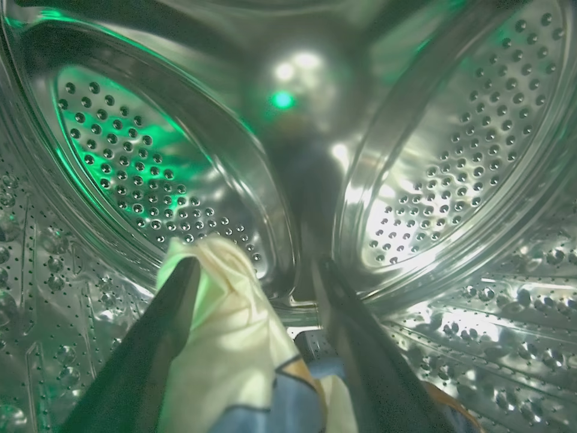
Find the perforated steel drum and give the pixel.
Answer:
(481, 150)

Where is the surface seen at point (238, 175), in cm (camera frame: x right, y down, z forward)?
(-4.7, -3.7, 27.4)

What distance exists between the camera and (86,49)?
0.738 ft

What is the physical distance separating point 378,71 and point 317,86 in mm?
49

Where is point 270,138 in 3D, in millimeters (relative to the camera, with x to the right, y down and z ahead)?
(-16, -66, 256)

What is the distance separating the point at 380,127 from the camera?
26.6 cm

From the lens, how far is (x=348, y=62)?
23.1 centimetres

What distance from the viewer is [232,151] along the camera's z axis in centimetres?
26.4

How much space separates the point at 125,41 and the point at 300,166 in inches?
6.76

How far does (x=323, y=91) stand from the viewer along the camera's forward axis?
9.49 inches

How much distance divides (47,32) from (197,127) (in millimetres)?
135

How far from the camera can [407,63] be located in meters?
0.241

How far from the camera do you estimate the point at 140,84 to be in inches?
9.55

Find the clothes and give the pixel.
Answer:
[234,343]

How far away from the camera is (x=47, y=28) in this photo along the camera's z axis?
21.2 cm

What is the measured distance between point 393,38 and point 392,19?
13mm
